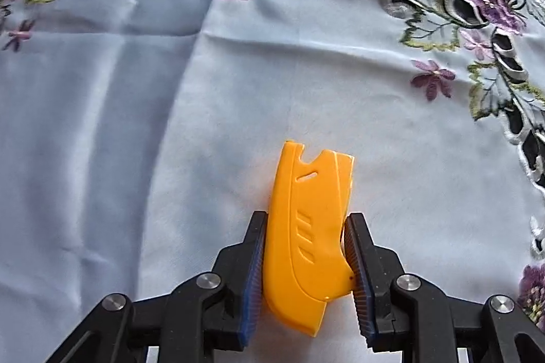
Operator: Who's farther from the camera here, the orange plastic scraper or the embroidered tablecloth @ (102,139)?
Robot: embroidered tablecloth
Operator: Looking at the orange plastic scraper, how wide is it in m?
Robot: 0.026
